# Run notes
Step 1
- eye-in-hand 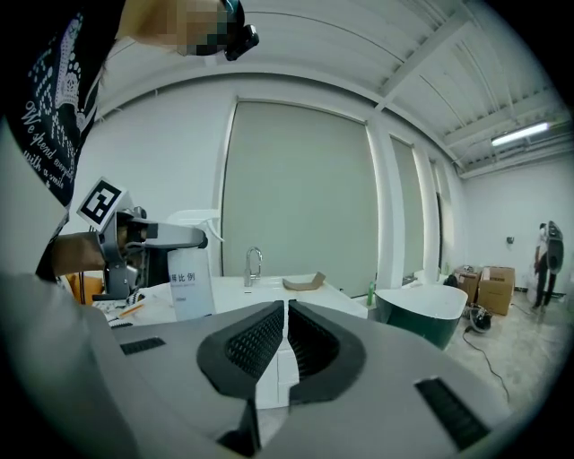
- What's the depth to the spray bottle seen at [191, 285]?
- 14.7 cm.
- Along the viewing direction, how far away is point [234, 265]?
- 102.4 cm.
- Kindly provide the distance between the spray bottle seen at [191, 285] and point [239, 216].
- 94.9 cm.
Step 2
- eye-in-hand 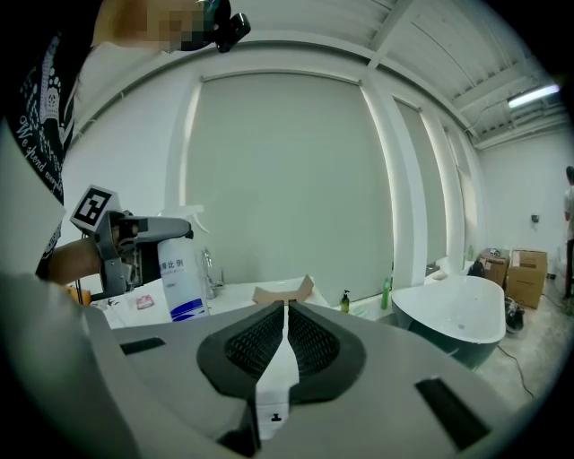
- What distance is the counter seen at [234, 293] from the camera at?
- 59.7 cm.
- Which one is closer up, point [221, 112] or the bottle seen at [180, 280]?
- The bottle seen at [180, 280].
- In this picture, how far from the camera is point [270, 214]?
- 83.0 cm.
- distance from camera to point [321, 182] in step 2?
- 86.6 cm.
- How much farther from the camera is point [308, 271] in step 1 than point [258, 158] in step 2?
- 33.5 cm.
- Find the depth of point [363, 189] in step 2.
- 91.2 cm.
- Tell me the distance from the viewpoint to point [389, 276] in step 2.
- 98.7 cm.
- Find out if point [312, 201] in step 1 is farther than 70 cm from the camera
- Yes.
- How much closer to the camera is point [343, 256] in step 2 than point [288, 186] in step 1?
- 21.4 cm.
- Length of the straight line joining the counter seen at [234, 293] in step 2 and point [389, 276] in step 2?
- 121.2 cm.
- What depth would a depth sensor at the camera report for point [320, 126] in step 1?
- 120.5 cm.
